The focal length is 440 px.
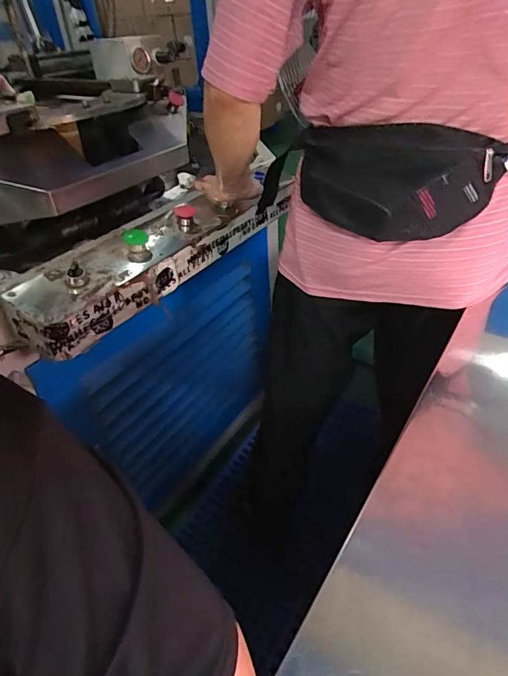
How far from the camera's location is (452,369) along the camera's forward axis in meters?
0.742

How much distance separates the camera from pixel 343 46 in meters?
0.511

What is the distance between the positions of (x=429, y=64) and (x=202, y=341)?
28.17 inches

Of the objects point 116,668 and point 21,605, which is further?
point 116,668

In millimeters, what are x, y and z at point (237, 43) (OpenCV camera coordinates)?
(-19, -343, 504)

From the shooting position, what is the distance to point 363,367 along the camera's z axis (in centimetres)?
161.0

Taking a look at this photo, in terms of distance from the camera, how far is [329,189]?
0.572m

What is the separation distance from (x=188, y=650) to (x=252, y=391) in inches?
42.17

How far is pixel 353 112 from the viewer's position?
0.551 metres

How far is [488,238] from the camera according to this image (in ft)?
1.979

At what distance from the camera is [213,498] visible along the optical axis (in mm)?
1214

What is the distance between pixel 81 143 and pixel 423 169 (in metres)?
0.617

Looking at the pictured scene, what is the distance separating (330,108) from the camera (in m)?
0.578

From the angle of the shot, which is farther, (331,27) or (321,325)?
(321,325)

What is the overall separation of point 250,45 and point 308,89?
0.436 feet

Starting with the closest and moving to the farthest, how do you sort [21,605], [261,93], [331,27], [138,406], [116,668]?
[21,605] < [116,668] < [331,27] < [261,93] < [138,406]

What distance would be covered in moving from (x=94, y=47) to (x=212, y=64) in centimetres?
80.4

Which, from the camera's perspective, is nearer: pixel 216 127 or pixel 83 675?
pixel 83 675

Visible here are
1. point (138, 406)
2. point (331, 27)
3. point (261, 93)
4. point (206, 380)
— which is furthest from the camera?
point (206, 380)

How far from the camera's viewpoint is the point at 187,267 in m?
0.756

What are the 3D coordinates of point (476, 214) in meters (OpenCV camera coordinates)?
(0.286, -0.159, 0.560)

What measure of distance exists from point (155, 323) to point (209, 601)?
25.71 inches

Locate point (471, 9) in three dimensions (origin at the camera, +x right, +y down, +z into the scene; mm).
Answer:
(221, -334, 440)
